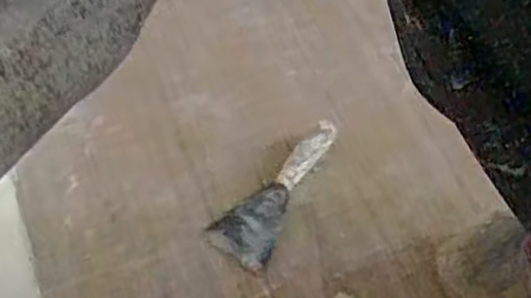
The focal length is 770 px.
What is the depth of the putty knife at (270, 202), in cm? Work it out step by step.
Edges: (211, 244), (336, 129)
Physical span parallel to the image plane: about 16.4 cm
Span in the image = sqrt((336 - 211)^2 + (244 - 129)^2) = 170 px
Depth = focal length * physical span / span in the image = 770 * 16.4 / 170 = 74.3 cm
